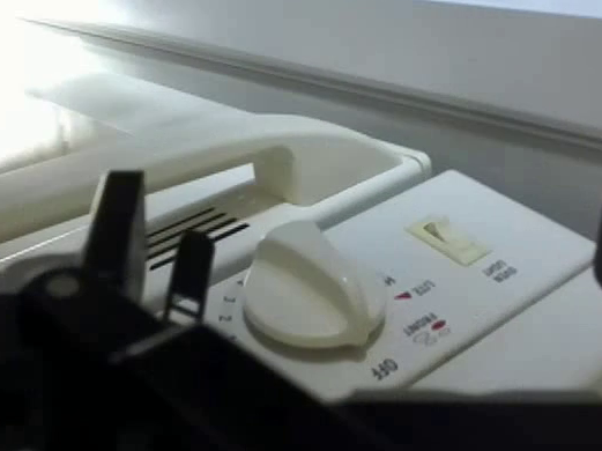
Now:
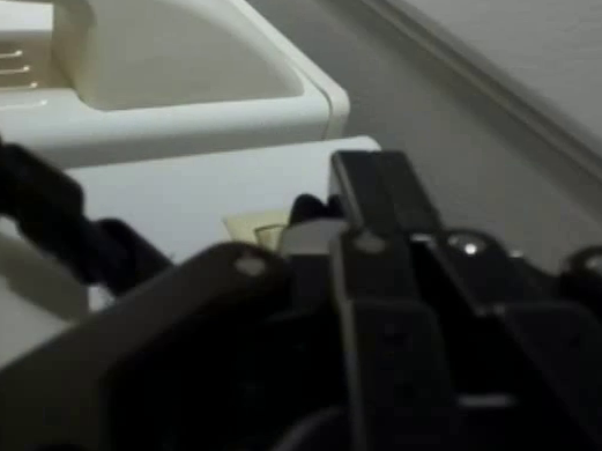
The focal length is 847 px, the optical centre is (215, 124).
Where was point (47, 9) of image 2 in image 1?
[250, 166]
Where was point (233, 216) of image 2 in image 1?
[409, 226]
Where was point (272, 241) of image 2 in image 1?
[437, 228]
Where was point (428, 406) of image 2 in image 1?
on the gripper
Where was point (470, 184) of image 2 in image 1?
[516, 178]
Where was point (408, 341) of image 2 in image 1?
on the gripper
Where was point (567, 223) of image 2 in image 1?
[578, 174]
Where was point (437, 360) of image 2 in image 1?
on the gripper
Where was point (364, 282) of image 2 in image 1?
on the gripper
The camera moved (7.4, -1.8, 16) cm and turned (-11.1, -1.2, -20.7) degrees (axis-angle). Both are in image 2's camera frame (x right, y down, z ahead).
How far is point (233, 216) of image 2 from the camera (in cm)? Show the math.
In image 1: (409, 226)
Lens distortion: small
With the camera's turn undone = (409, 226) rotated by (11.1, 1.2, 20.7) degrees = (406, 130)
Shift in x = 406 - 233 = 173 px
Pixels from centre = 406 - 215 = 191 px
Depth = (focal length · move right - pixels from centre · move ahead) / shift = (847 · 7.4 - 191 · 16) / 173 = (6267.8 - 3056) / 173 = 3211.8 / 173 = 18.6 cm
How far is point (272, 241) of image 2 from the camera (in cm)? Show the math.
In image 1: (437, 228)
Lens distortion: small
With the camera's turn undone = (437, 228) rotated by (11.1, 1.2, 20.7) degrees = (431, 141)
Shift in x = 431 - 272 = 159 px
Pixels from centre = 431 - 215 = 216 px
Depth = (focal length · move right - pixels from centre · move ahead) / shift = (847 · 7.4 - 216 · 16) / 159 = (6267.8 - 3456) / 159 = 2811.8 / 159 = 17.7 cm
